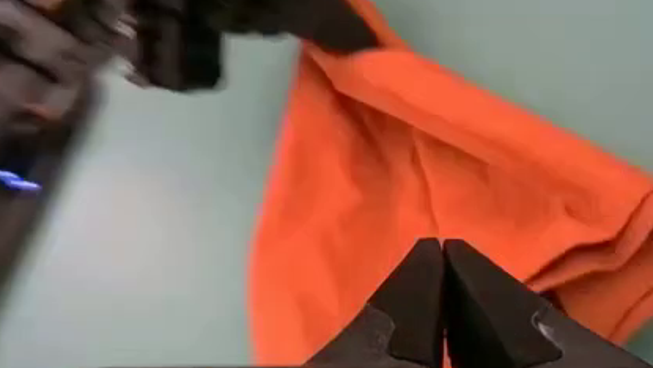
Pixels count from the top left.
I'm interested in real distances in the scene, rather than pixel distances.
* **the spot at pixel (483,109) / the spot at pixel (546,18) distance:** 4 inches.
* **depth order the spot at pixel (562,123) vs the spot at pixel (546,18) - farther:** The spot at pixel (546,18).
* **deeper of the spot at pixel (631,269) and the spot at pixel (483,109):** The spot at pixel (483,109).
* **the spot at pixel (464,123) distance from viewpoint:** 8 inches.
* **nearer the camera, the spot at pixel (195,107) or the spot at pixel (616,104):** The spot at pixel (616,104).
* **spatial distance the spot at pixel (562,123) to the spot at pixel (464,123):** 2 inches.
